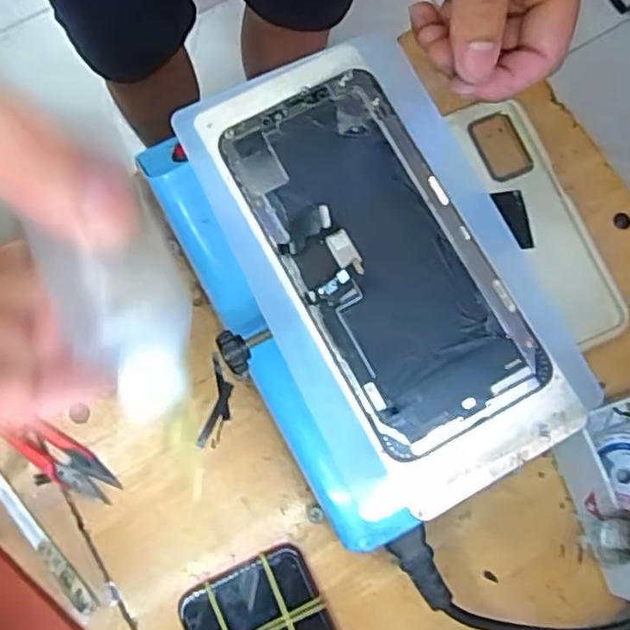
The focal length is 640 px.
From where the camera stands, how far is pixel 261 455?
1.226 feet

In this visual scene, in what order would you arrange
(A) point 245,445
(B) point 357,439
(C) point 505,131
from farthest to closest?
(C) point 505,131 > (A) point 245,445 > (B) point 357,439

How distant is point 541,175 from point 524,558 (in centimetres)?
23.5

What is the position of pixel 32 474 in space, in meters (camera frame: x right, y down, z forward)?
(-0.163, 0.092, 0.362)

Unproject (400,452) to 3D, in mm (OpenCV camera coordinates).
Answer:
(32, 52, 241)

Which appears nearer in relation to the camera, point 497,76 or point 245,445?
point 497,76

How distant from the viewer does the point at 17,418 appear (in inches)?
6.53

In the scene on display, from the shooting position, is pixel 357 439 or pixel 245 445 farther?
pixel 245 445

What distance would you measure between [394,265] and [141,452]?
20.2cm

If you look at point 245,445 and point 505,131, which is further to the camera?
point 505,131

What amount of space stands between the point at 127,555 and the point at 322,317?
201mm

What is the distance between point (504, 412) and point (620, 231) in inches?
8.99

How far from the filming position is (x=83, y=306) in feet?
0.597

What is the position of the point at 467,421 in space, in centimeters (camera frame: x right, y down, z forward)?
(5.9, 4.1, 24.7)

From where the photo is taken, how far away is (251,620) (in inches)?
13.44

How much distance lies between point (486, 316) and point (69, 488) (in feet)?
0.840

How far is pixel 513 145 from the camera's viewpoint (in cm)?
42.6

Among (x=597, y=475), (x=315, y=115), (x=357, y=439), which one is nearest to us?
(x=357, y=439)

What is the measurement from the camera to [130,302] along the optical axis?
0.572 feet

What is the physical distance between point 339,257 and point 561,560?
235 mm

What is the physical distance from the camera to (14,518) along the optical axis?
13.95 inches

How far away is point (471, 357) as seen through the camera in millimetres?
252

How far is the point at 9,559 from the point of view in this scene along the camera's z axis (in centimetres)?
34.7
